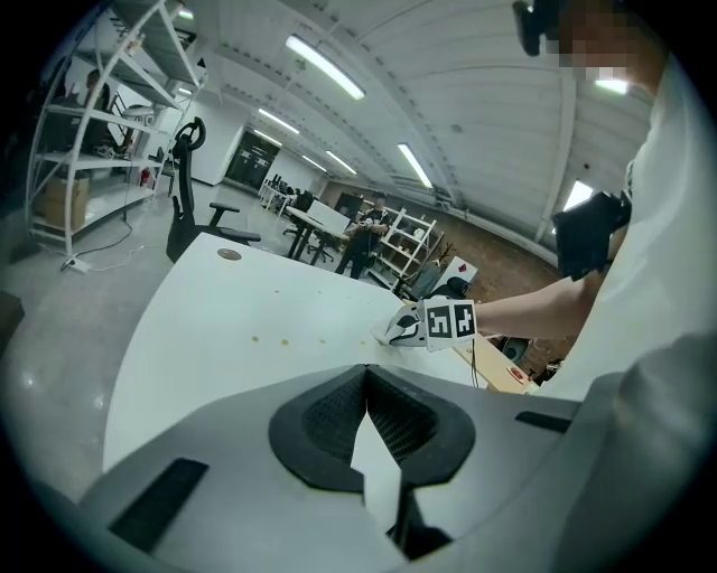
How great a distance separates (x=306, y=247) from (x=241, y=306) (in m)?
3.605

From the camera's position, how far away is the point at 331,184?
5555 millimetres

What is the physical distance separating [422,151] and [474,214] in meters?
2.018

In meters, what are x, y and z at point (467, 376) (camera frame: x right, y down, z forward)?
(0.331, 0.294, 0.446)

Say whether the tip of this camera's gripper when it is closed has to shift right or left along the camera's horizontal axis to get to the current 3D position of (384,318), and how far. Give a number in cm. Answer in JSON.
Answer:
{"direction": "right", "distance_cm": 6.0}

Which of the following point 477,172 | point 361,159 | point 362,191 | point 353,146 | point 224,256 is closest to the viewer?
point 224,256

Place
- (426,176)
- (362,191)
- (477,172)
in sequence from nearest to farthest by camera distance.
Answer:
1. (477,172)
2. (426,176)
3. (362,191)

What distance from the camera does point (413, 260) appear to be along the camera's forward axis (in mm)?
3998

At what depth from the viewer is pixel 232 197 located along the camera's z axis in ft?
13.051

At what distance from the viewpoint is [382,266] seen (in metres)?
4.500

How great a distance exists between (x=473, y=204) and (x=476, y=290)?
1.999 m

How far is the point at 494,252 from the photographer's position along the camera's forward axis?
3.188 meters

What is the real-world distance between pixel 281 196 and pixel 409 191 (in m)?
3.980

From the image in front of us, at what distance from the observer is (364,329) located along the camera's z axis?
0.390 m

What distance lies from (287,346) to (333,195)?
6180 mm

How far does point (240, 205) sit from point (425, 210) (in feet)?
16.687

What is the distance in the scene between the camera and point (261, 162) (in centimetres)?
466.3

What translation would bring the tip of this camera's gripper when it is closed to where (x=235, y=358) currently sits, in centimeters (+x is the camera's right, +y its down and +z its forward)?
(-15.7, 3.5, 5.2)

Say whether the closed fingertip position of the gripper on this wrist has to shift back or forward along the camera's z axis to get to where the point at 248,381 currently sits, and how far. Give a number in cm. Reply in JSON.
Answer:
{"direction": "forward", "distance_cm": 4.0}

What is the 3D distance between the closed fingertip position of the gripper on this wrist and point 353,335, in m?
0.244

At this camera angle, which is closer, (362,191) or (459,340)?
(459,340)

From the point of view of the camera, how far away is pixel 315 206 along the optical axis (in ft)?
7.188

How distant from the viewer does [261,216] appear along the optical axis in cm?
386.7

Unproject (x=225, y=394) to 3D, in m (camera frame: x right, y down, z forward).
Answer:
(-0.135, 0.109, 0.122)

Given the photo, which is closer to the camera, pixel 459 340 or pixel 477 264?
pixel 459 340

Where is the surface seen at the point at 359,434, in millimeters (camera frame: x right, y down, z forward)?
(-4, 177, 159)

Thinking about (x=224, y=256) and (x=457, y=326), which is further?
(x=224, y=256)
